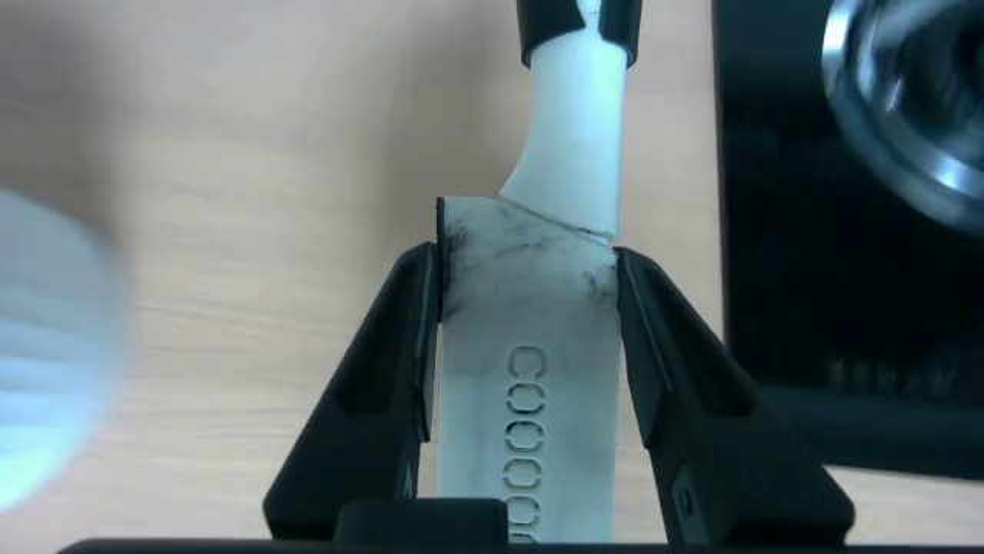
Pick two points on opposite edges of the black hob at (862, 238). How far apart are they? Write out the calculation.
Actual span ~ 15.2 cm
Edges: (722, 243), (965, 235)
Span in pixels = sqrt((965 - 722)**2 + (243 - 235)**2) = 243 px
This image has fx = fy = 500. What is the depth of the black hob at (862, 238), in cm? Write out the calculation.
Distance from the camera = focal length * actual span / span in pixels = 500 * 15.2 / 243 = 31.3 cm
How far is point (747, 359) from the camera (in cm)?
29.3
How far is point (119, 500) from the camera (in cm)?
25.7
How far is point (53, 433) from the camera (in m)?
0.226
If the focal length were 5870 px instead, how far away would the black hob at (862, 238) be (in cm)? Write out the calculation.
Distance from the camera = focal length * actual span / span in pixels = 5870 * 15.2 / 243 = 367.2 cm
